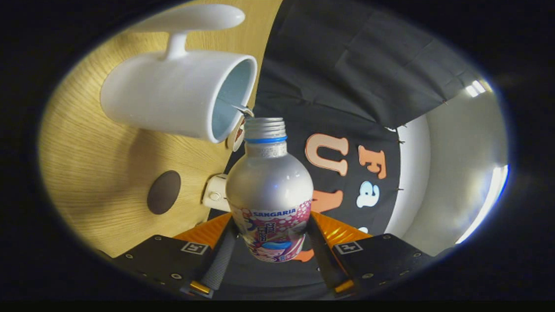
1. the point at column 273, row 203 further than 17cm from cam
Nope.
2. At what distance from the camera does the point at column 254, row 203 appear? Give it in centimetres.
9.6cm.
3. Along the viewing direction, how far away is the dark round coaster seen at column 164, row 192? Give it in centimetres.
18.8cm.
